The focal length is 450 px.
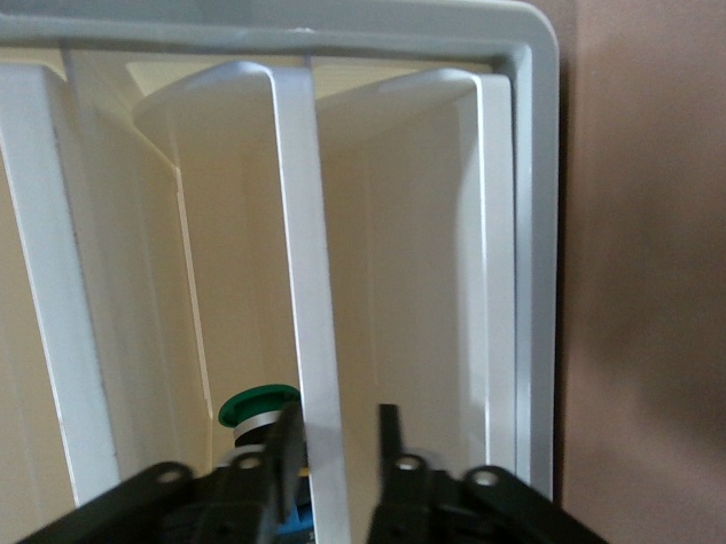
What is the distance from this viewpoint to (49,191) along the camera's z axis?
0.359 feet

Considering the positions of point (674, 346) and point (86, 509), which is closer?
point (86, 509)

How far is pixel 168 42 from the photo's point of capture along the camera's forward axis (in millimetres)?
114

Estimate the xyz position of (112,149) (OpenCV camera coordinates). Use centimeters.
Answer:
(-8.8, -4.3, 15.7)

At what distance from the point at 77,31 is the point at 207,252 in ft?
1.05

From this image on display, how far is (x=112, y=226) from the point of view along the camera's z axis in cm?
14.8

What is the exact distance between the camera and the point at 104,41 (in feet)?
0.36

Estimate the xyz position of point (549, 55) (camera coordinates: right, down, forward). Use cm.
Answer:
(6.1, -7.0, 14.4)

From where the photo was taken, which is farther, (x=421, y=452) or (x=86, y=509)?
(x=421, y=452)

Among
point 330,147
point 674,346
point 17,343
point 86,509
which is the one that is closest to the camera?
point 86,509

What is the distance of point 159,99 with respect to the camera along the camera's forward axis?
0.15m

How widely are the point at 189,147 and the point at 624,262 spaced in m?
0.23

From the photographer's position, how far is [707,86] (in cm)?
10.7

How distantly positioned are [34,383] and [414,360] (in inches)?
7.22

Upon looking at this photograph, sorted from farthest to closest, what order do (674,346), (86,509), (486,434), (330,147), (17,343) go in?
(330,147) > (17,343) > (486,434) > (674,346) > (86,509)

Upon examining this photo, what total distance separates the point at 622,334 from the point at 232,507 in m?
0.12

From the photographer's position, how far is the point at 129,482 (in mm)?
110

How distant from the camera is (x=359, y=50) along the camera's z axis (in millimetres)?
129

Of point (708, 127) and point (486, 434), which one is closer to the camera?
point (708, 127)

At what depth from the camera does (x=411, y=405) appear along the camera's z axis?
0.797 ft

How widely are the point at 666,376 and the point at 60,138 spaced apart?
173mm

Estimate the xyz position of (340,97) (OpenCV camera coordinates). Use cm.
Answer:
(-0.8, -6.4, 16.3)

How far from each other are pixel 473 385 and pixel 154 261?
0.17 meters
